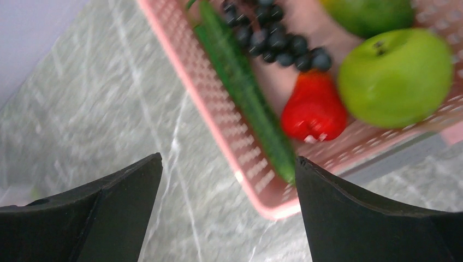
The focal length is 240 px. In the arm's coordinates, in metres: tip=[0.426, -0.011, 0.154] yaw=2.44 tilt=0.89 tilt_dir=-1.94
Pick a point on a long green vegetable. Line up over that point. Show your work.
Long green vegetable: pixel (214, 34)
Where the gripper would land: (264, 145)
Gap right in the picture ≈ -0.061 m
Gap up in the picture ≈ 0.120 m
Picture right, in the arm's axes = (cos(yaw), sin(yaw)) = (cos(2.44), sin(2.44)) = (-0.764, 0.645)
Picture up, in the arm's axes = (-sin(yaw), cos(yaw)) = (-0.645, -0.764)
Move = gap right × picture right + gap up × picture up = -0.061 × (-0.764, 0.645) + 0.120 × (-0.645, -0.764) = (-0.031, -0.131) m
Goal = tip + move = (0.426, -0.011) + (-0.031, -0.131) = (0.395, -0.142) m
Distance to move = √((-0.031)² + (-0.131)²) = 0.135 m
Lined up to begin with (within 0.02 m)? 0.135 ≥ 0.02, so no
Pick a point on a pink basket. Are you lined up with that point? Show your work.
Pink basket: pixel (363, 140)
Where the gripper would land: (264, 145)
Gap right in the picture ≈ 0.092 m
Gap up in the picture ≈ 0.004 m
Picture right, in the arm's axes = (cos(yaw), sin(yaw)) = (cos(2.44), sin(2.44)) = (-0.764, 0.645)
Picture up, in the arm's axes = (-sin(yaw), cos(yaw)) = (-0.645, -0.764)
Move = gap right × picture right + gap up × picture up = 0.092 × (-0.764, 0.645) + 0.004 × (-0.645, -0.764) = (-0.073, 0.056) m
Goal = tip + move = (0.426, -0.011) + (-0.073, 0.056) = (0.353, 0.045) m
Distance to move = √((-0.073)² + 0.056²) = 0.092 m
Lined up (within 0.02 m)? 0.092 ≥ 0.02, so no
